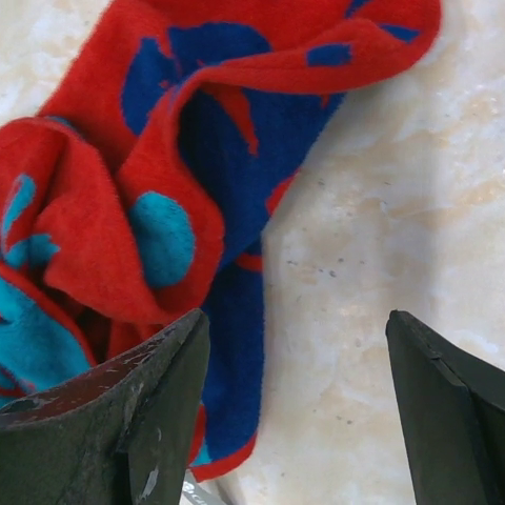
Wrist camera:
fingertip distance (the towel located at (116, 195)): 11 cm
